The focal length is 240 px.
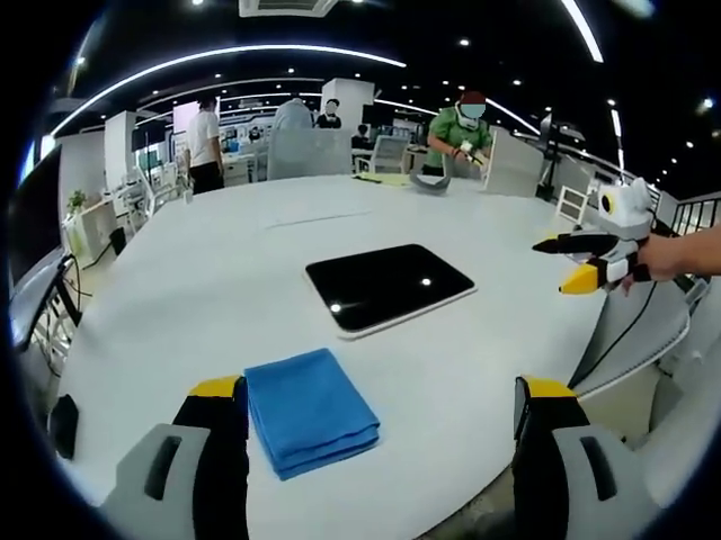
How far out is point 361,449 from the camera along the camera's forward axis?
0.495ft

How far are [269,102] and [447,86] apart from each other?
4675mm

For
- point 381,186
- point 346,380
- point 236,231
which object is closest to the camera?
point 346,380

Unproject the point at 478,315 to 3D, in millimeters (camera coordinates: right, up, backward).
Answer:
(141, -55, -301)

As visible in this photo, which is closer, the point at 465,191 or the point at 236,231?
the point at 236,231

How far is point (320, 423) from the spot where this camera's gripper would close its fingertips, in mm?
83

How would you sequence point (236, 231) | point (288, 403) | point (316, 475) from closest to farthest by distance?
point (316, 475) < point (288, 403) < point (236, 231)

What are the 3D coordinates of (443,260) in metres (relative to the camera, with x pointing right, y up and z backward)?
(0.122, 0.026, -0.413)

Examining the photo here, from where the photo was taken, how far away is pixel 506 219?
28.93 inches

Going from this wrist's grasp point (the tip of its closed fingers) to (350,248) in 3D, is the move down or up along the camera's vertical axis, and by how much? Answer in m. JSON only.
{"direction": "up", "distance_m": 0.100}

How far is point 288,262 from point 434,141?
158.3 centimetres

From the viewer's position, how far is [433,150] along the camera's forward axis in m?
1.54

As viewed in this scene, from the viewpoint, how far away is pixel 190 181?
1.66 metres

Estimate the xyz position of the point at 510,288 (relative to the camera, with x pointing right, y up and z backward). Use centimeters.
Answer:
(23.6, -2.3, -36.6)

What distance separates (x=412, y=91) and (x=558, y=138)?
5078 millimetres

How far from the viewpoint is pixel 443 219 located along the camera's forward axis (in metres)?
0.62

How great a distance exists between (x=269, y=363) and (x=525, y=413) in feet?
0.66

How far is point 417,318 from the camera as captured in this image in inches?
11.43

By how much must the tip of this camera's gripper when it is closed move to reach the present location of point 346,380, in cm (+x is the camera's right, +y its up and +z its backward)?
(-2.2, -4.3, -7.1)

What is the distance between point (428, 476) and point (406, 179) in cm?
118.1

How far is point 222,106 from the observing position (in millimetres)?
4079

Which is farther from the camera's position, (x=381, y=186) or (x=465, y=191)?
(x=465, y=191)

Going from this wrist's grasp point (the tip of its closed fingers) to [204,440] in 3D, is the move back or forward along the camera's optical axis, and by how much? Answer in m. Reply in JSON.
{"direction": "back", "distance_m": 0.075}

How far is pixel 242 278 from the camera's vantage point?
1.083 ft

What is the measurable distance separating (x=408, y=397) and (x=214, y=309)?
0.26 meters

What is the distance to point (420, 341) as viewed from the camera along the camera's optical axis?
260mm

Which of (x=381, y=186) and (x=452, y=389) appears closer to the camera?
(x=452, y=389)
